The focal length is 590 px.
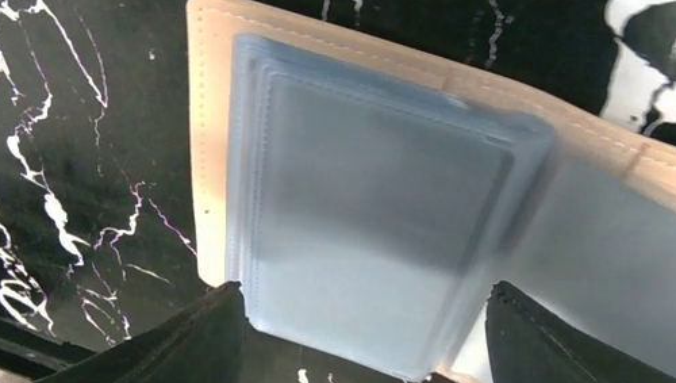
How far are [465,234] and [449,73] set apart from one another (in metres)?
0.039

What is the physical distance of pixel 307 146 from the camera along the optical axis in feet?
0.457

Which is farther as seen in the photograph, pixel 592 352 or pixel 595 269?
pixel 595 269

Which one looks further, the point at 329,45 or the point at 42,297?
the point at 42,297

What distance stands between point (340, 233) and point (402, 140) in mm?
34

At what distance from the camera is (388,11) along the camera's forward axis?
123mm

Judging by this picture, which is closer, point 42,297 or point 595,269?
point 595,269

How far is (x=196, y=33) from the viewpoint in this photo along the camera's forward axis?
14.1 centimetres

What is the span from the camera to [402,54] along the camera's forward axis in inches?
4.99

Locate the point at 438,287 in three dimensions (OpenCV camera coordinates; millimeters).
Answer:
(27, 25, 153)

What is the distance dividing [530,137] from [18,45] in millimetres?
138

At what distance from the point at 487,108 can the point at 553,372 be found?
5.7 cm

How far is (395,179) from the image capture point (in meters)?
0.136

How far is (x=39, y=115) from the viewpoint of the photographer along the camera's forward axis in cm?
18.1

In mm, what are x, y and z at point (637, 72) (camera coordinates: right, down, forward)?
(59, -23, 113)

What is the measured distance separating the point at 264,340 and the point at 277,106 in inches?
4.39

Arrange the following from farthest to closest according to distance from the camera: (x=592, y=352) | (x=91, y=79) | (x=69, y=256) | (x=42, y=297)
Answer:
(x=42, y=297) → (x=69, y=256) → (x=91, y=79) → (x=592, y=352)

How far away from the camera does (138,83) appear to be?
0.159m

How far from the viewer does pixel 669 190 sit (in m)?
0.121

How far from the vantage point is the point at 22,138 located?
19.1cm

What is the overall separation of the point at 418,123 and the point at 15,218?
0.552 ft

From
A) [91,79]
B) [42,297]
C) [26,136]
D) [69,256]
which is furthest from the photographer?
[42,297]

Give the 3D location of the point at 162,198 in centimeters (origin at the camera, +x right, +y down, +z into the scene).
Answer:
(-5.4, 0.2, 18.6)
